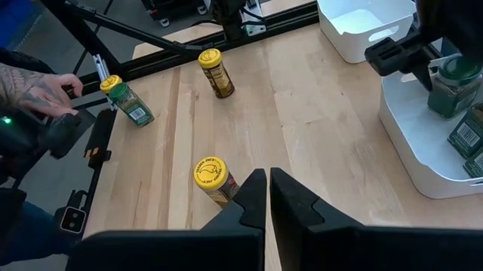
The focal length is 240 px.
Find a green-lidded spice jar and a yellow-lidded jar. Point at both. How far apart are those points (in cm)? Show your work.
Green-lidded spice jar: pixel (465, 138), depth ≈ 34.0 cm
Yellow-lidded jar: pixel (212, 175), depth ≈ 34.1 cm
Difference across the image ≈ 35.9 cm
Depth difference = 34.1 - 34.0 = 0.1 cm
Straight-line distance = sqrt(difference across the image^2 + depth difference^2) = sqrt(35.9^2 + 0.1^2) = 35.9 cm
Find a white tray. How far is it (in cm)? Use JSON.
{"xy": [418, 130], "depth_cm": 40.0}
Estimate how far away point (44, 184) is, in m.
1.867
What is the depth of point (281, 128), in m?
0.483
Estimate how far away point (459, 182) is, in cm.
28.5
